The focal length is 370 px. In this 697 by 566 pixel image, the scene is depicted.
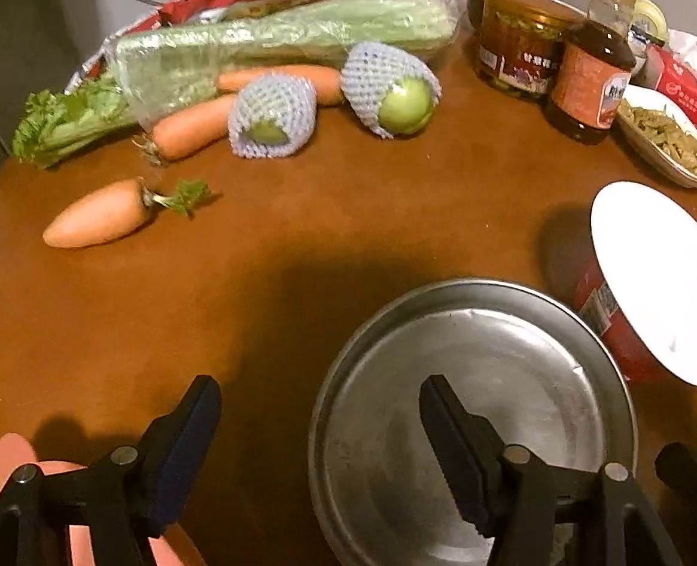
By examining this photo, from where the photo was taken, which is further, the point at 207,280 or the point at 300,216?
the point at 300,216

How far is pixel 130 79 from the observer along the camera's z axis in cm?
20.2

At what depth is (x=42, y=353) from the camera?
0.501ft

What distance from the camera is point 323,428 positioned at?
0.125m

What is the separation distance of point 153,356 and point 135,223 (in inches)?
3.26

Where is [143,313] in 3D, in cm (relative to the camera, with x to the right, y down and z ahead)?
(-10.5, 1.6, 16.8)

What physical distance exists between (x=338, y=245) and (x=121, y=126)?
0.692 feet

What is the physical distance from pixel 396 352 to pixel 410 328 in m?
0.012

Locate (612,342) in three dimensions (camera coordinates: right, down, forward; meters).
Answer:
(0.116, 0.026, 0.129)

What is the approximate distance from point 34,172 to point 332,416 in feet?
1.181

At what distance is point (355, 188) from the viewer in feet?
0.696

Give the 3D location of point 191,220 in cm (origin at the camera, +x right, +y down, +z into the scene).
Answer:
(-9.3, -3.7, 20.1)

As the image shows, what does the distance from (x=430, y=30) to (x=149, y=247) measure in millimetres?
263

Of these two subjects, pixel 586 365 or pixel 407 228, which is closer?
pixel 586 365

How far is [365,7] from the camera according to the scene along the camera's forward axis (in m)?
0.230

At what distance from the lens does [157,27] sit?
22.1 cm

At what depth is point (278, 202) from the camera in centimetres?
20.7

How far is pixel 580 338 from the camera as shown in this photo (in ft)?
0.462

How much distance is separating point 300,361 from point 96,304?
12.3 cm

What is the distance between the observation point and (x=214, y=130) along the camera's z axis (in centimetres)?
22.5

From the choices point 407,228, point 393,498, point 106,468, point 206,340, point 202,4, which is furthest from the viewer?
point 202,4

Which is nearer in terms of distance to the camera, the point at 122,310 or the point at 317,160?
the point at 122,310

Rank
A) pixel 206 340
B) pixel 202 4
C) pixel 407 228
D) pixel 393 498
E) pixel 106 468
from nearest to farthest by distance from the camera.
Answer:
pixel 106 468, pixel 393 498, pixel 206 340, pixel 407 228, pixel 202 4
